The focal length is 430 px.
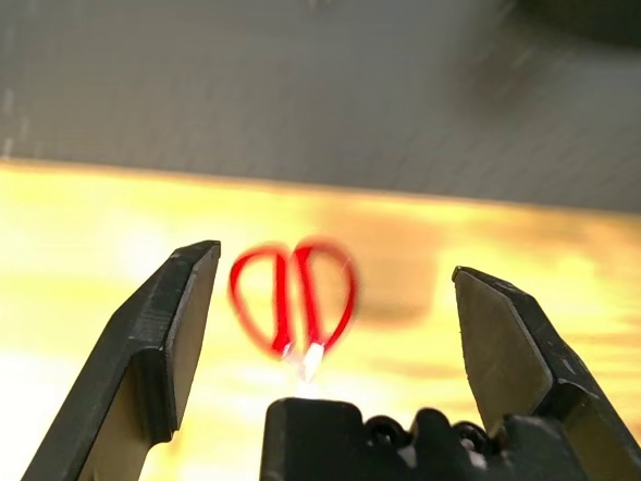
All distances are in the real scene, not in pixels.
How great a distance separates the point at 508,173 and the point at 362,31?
0.543 ft

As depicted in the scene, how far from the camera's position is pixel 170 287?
9.0 cm

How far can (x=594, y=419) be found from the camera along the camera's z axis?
0.07 m

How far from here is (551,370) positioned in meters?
0.08

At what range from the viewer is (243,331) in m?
0.28

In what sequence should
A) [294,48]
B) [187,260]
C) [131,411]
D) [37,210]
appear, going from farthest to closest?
1. [37,210]
2. [294,48]
3. [187,260]
4. [131,411]

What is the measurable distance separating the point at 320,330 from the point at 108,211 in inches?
7.52

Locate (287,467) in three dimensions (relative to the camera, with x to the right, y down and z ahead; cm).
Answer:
(-0.4, 2.9, 5.5)

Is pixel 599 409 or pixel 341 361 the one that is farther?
pixel 341 361

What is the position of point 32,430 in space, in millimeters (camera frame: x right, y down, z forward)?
(-165, 109, 240)

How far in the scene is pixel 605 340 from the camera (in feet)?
0.89

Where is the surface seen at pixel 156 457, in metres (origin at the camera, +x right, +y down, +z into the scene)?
(-0.091, 0.120, 0.234)

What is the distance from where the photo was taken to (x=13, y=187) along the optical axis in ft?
1.12

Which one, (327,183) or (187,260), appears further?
(327,183)

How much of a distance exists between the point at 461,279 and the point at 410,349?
0.16 meters

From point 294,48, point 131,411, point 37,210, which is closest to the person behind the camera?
point 131,411

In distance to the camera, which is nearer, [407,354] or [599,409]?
[599,409]

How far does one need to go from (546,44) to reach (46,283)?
1.166ft

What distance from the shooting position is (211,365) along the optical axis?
0.863 feet

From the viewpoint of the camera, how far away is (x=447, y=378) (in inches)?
10.21

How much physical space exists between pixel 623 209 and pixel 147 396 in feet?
1.20

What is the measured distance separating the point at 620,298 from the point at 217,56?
11.93 inches

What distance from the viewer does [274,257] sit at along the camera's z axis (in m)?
0.31
